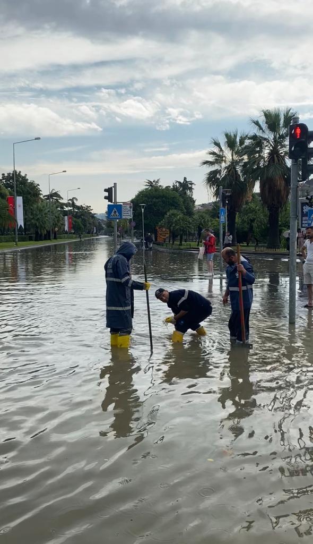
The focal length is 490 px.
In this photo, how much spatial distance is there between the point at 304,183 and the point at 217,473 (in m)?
19.7

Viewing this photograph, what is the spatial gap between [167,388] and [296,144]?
500 centimetres

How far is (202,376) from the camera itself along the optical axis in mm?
5758

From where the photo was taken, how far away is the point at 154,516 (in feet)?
9.68

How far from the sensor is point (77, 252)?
39.5m

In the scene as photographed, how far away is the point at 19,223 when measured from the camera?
49125 millimetres

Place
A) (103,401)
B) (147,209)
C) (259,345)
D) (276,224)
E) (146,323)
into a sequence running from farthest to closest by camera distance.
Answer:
1. (147,209)
2. (276,224)
3. (146,323)
4. (259,345)
5. (103,401)

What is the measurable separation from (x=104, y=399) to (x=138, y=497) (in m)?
1.88

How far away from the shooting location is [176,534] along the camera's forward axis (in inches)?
110

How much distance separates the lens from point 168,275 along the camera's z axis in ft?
60.4

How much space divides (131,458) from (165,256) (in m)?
31.1

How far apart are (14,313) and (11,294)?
10.4 ft

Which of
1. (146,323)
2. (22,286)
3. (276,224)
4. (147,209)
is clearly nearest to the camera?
(146,323)

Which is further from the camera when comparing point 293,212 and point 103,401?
point 293,212

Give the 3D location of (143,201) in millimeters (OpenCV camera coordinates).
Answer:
(-2027, -10960, 76938)

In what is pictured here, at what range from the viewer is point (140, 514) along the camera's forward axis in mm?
2975

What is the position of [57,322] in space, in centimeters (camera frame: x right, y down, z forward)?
(-184, 93, 918)

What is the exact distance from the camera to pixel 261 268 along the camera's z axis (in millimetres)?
22375

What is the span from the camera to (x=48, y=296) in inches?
499

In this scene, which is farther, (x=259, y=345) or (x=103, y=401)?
(x=259, y=345)

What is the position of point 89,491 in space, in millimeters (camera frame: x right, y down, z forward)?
(-440, 1436, 3238)

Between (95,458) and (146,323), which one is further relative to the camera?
(146,323)

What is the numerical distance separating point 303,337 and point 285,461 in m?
4.54
